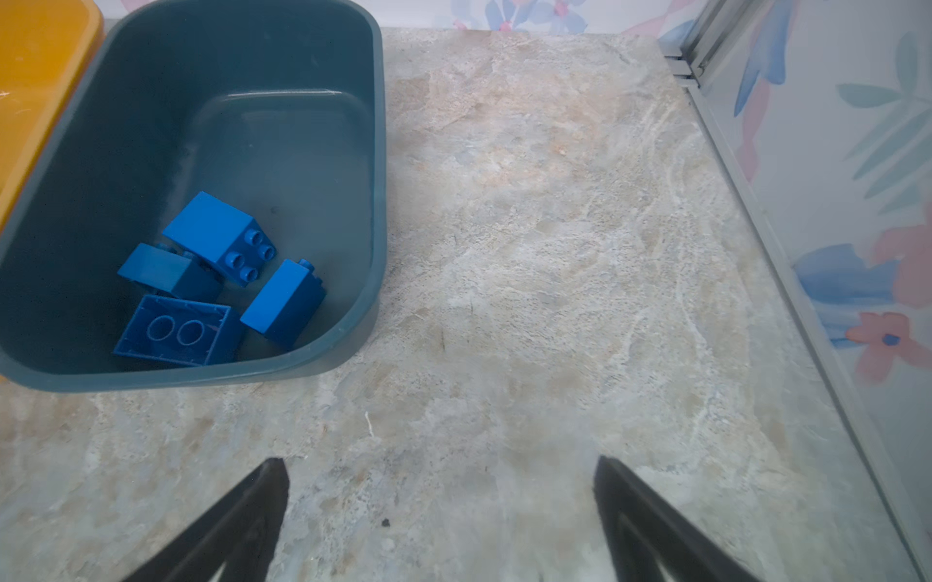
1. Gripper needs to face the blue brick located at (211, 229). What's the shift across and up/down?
Left by 0.126 meters / up by 0.034 meters
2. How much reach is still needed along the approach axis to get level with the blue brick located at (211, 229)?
0.117 meters
